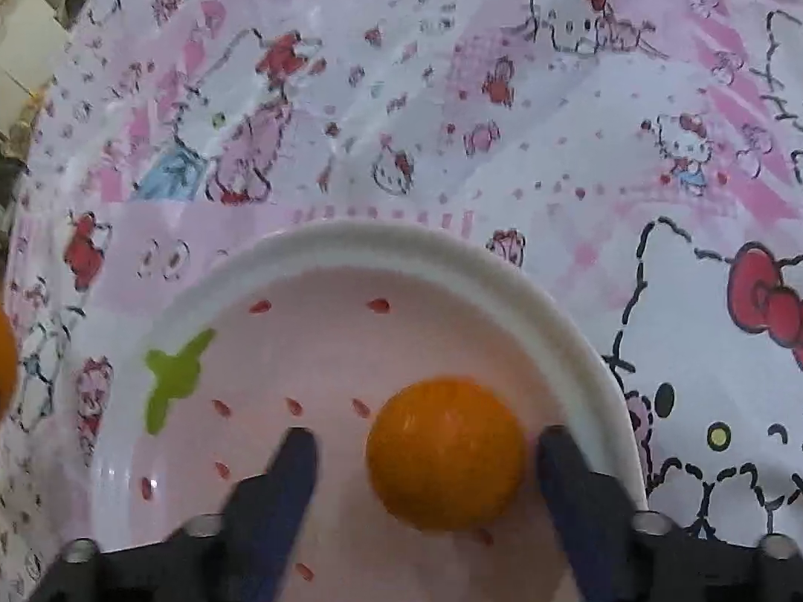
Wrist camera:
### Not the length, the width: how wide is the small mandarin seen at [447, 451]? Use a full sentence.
The real width of the small mandarin seen at [447, 451] is roughly 43 millimeters.

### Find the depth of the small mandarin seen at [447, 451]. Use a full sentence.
The distance from the camera to the small mandarin seen at [447, 451] comes out to 110 millimeters.

